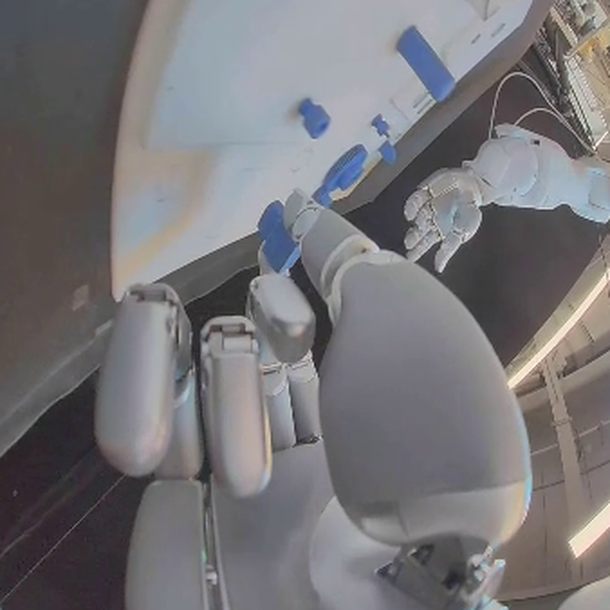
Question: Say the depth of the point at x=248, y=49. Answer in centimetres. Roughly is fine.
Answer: 6 centimetres.

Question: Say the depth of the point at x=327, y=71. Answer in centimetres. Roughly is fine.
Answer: 10 centimetres.

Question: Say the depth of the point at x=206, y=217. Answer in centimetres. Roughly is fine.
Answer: 16 centimetres.

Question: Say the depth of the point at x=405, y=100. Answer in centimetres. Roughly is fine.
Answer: 20 centimetres.

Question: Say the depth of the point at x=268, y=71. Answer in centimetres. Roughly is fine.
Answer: 8 centimetres.

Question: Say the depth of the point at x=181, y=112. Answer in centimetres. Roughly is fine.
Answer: 7 centimetres.

